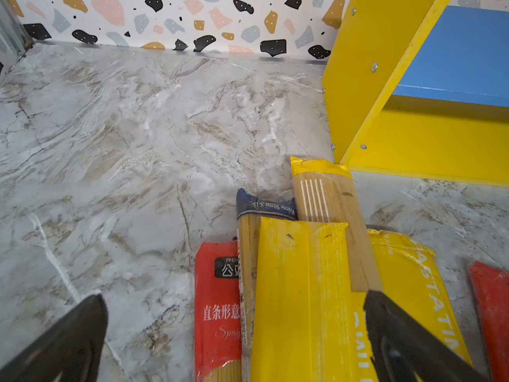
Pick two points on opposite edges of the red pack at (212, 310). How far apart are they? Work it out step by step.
Real size ≈ 4.5 cm
Edge pixels: (194, 310), (240, 310)
Size in the image = 240 - 194 = 46 px
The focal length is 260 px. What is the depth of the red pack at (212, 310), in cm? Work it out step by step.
Distance = focal length · real size / size in the image = 260 · 4.5 / 46 = 25.4 cm
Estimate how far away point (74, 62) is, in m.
0.490
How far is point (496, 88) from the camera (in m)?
0.277
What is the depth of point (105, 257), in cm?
29.7
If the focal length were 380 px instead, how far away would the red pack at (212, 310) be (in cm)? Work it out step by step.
Distance = focal length · real size / size in the image = 380 · 4.5 / 46 = 37.2 cm
